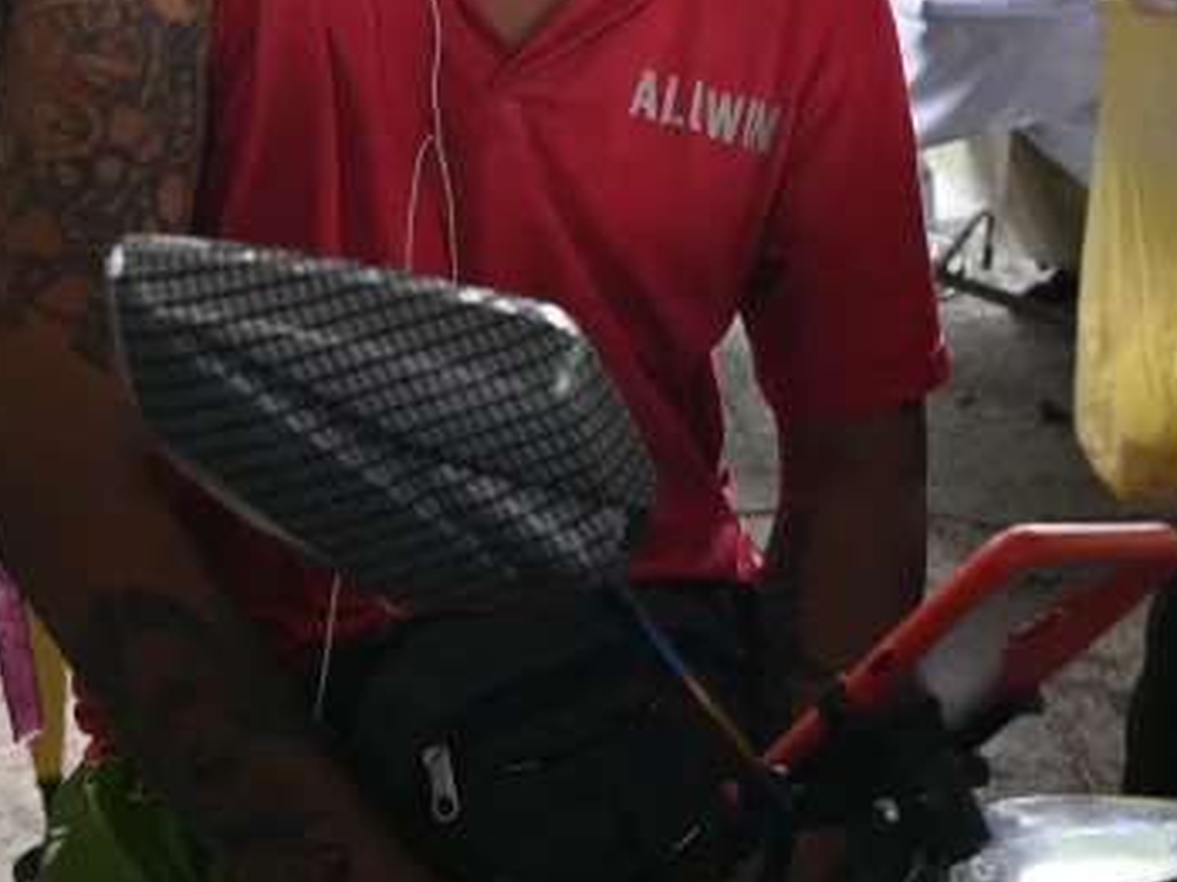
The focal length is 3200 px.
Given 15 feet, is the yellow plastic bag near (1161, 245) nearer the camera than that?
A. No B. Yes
B
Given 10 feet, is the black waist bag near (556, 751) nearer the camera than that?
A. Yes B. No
A
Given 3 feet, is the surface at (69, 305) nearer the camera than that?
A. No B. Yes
A
